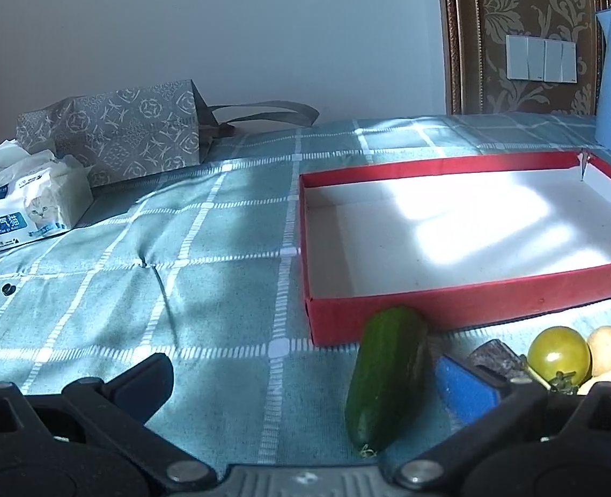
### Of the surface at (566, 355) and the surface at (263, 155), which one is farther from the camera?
The surface at (263, 155).

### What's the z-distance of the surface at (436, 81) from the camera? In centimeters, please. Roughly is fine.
70 cm.

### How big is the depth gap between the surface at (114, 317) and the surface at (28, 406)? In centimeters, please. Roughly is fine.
19 cm.

